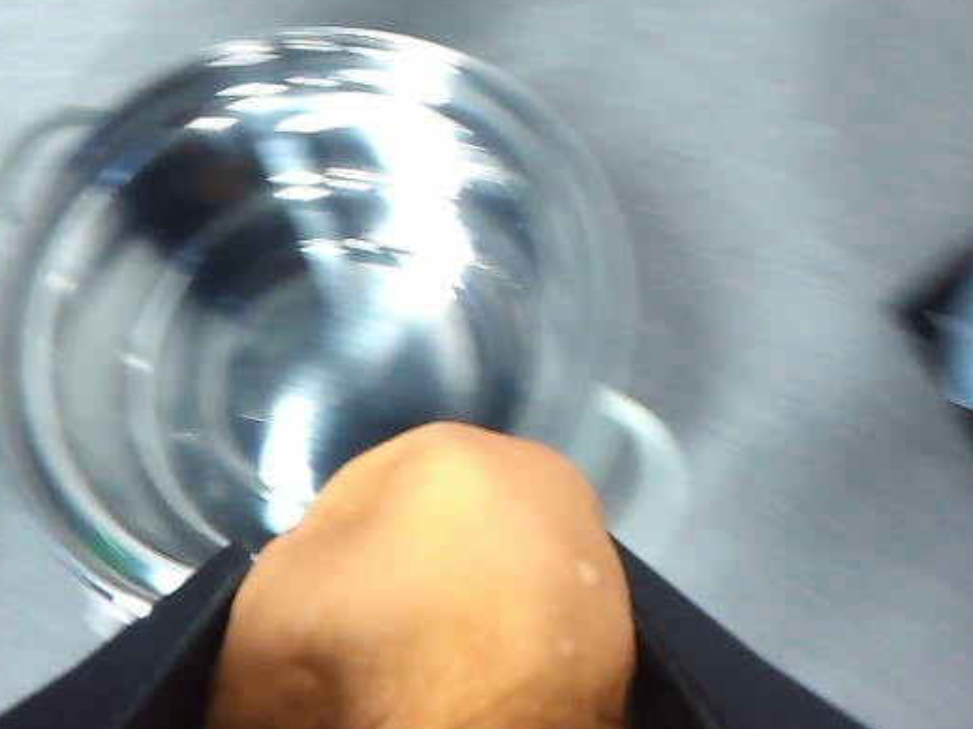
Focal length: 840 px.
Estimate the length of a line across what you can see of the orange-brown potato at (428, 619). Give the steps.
True span ~ 4.4 cm
Edge pixels: (231, 619), (630, 619)
Span in the image = 630 - 231 = 399 px
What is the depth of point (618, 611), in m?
0.094
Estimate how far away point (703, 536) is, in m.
0.403
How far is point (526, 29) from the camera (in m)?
0.494
